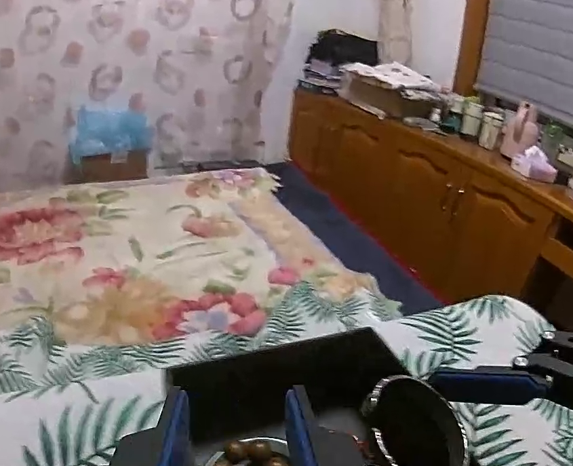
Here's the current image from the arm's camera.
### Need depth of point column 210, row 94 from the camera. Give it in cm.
198.5 cm

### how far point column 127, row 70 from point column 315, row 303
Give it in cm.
158.1 cm

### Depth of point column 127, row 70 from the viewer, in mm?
1754 mm

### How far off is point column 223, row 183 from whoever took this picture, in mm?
1342 mm

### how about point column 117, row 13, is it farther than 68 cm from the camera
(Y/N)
Y

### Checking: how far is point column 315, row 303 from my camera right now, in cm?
70.9 cm

